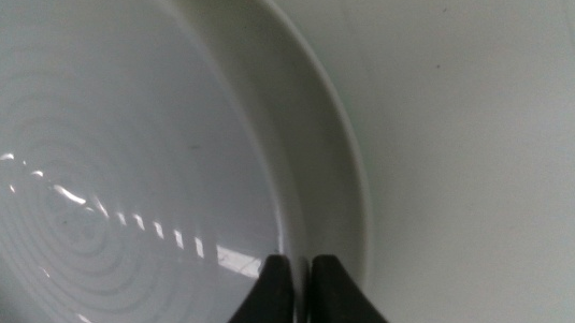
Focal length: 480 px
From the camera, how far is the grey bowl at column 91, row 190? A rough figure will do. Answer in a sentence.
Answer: The distance from the camera to the grey bowl at column 91, row 190 is 16 cm.
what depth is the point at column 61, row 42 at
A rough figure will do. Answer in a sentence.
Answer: The point at column 61, row 42 is at a depth of 15 cm.
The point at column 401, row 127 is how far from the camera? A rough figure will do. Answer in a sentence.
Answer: From the viewpoint of this photo, the point at column 401, row 127 is 14 cm away.
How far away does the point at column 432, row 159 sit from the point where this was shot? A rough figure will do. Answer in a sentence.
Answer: Judging by eye, the point at column 432, row 159 is 14 cm from the camera.
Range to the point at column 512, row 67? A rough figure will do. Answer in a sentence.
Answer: The point at column 512, row 67 is at a depth of 13 cm.
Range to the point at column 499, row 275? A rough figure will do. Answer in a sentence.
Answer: The estimated depth of the point at column 499, row 275 from the camera is 14 cm.
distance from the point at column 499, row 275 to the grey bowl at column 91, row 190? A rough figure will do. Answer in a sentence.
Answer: The direct distance between the point at column 499, row 275 and the grey bowl at column 91, row 190 works out to 13 cm.
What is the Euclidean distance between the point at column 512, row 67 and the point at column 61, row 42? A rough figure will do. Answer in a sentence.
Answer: The distance of the point at column 512, row 67 from the point at column 61, row 42 is about 13 cm.
